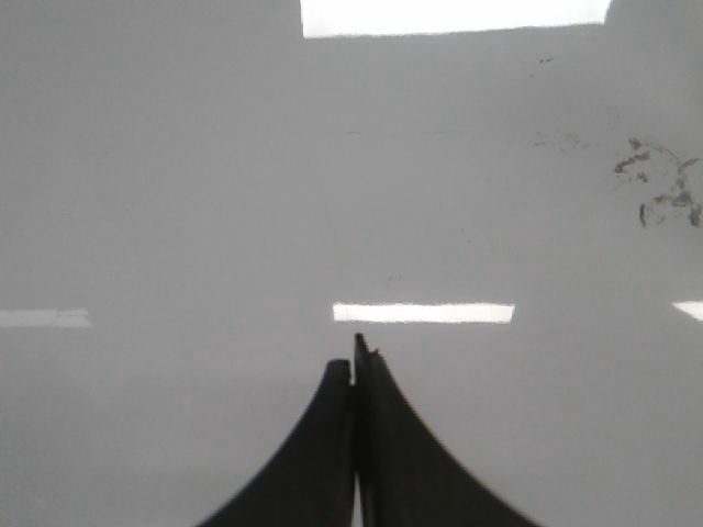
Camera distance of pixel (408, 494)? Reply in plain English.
Relative to the camera, pixel (408, 494) sits at a depth of 6.7 centimetres.
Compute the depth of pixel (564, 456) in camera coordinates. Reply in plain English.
Pixel (564, 456) has a depth from the camera of 31.4 centimetres.
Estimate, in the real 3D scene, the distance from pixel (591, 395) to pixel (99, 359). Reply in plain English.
The distance of pixel (591, 395) from pixel (99, 359) is about 29.9 centimetres.
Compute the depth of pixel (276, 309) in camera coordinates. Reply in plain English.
The scene depth at pixel (276, 309) is 33.8 centimetres.
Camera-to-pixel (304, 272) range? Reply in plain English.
The camera sees pixel (304, 272) at a depth of 34.0 centimetres.
